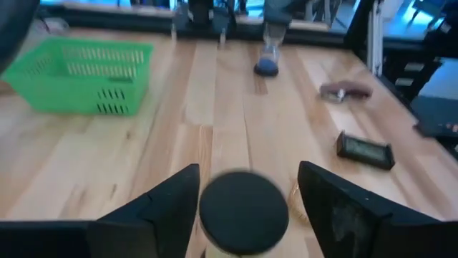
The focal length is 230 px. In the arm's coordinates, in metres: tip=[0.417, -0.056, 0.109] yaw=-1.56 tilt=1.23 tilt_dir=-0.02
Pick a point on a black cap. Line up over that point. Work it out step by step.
Black cap: pixel (243, 208)
Where the gripper would land: (246, 197)
Gap right in the image ≈ -0.002 m
Gap up in the image ≈ -0.007 m
Image right, in the arm's axes = (cos(yaw), sin(yaw)) = (cos(-1.56), sin(-1.56)) = (0.011, -1.000)
Image up, in the arm's axes = (-sin(yaw), cos(yaw)) = (1.000, 0.011)
Move = gap right × image right + gap up × image up = -0.002 × (0.011, -1.000) + (-0.007) × (1.000, 0.011) = (-0.007, 0.002) m
Goal = tip + move = (0.417, -0.056) + (-0.007, 0.002) = (0.410, -0.054) m
Length of the move = √((-0.007)² + 0.002²) = 0.007 m
Lined up already (within 0.02 m)? 0.007 < 0.02, so yes
